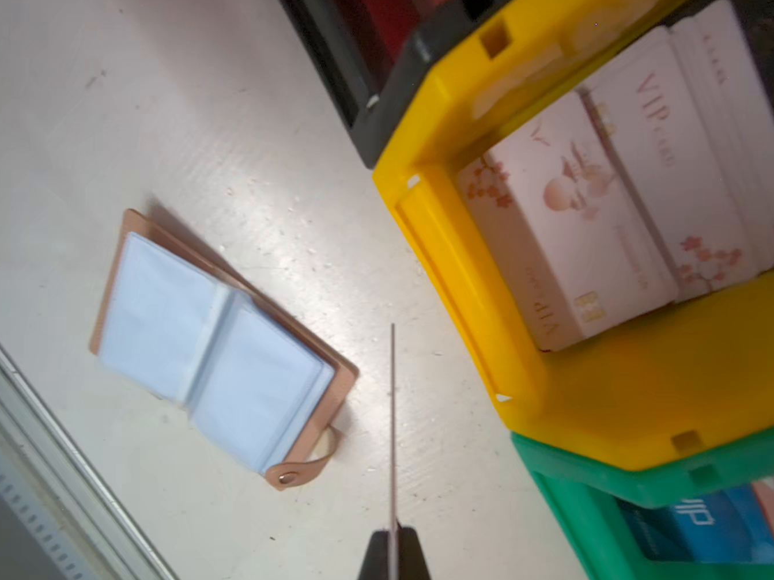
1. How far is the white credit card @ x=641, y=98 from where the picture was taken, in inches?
5.5 inches.
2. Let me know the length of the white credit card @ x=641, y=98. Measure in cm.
9.0 centimetres.
